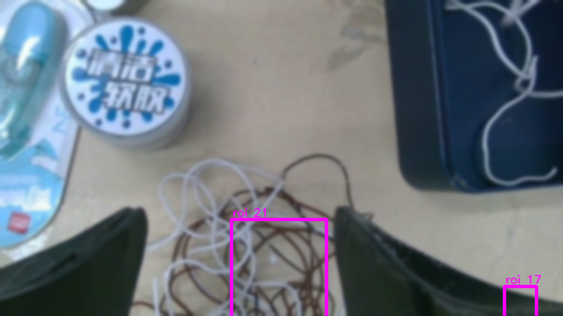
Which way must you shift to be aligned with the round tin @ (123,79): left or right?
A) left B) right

A)

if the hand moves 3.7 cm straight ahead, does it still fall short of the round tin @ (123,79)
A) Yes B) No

A)

